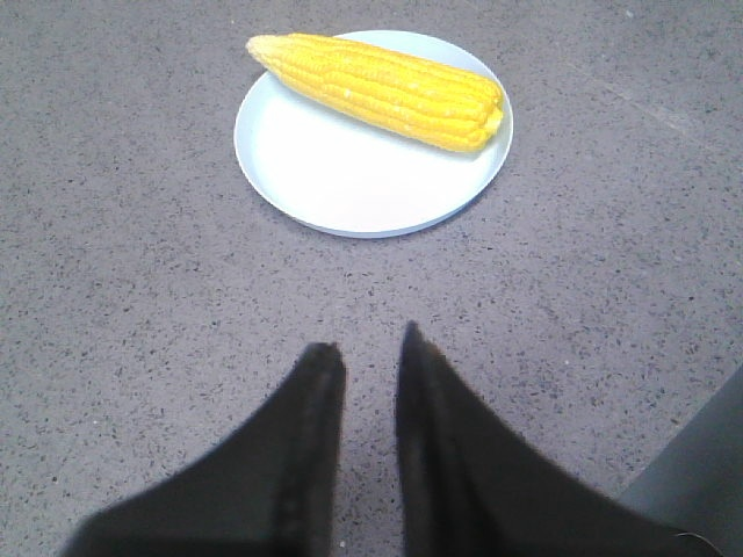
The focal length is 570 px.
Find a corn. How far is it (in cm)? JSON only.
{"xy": [442, 105], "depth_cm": 34.7}
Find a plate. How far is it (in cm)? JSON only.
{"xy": [346, 176], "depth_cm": 37.1}
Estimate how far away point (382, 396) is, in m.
0.29
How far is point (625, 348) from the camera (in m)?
0.30
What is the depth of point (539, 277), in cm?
32.5
